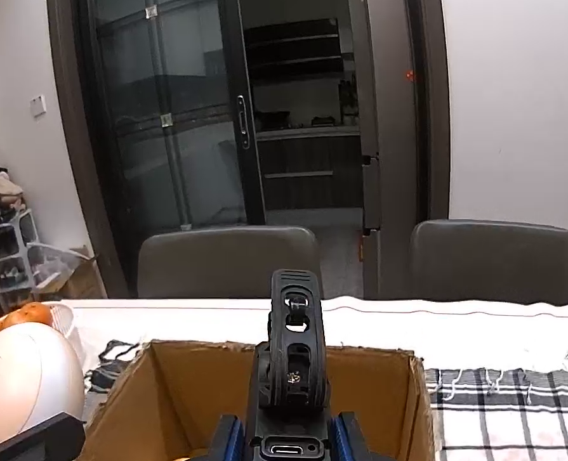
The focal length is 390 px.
Q: Depth of point <193, 169> from the viewer? Reply in plain English.
A: The depth is 1.6 meters.
Q: Need depth of point <408, 157> from the camera. Reply in plain English.
A: About 1.6 meters.
Q: What is the distance between the camera and point <115, 281>? Reply in plain English.
A: The camera is 1.8 meters from point <115, 281>.
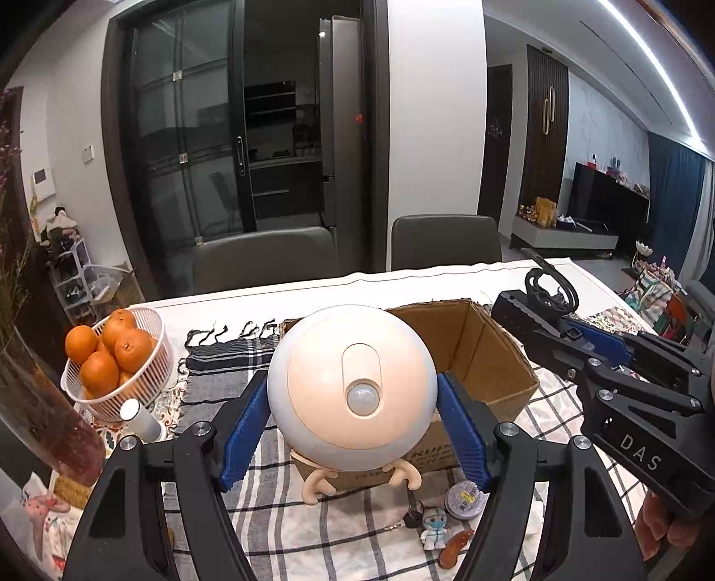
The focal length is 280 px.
Q: Depth of point <563, 353> from the viewer? Reply in plain English.
A: The depth is 0.1 meters.
Q: Need depth of point <392, 190> from the camera. Reply in plain English.
A: About 1.4 meters.
Q: What is the distance between the camera and point <525, 386>? Reply in plain English.
A: The camera is 0.2 meters from point <525, 386>.
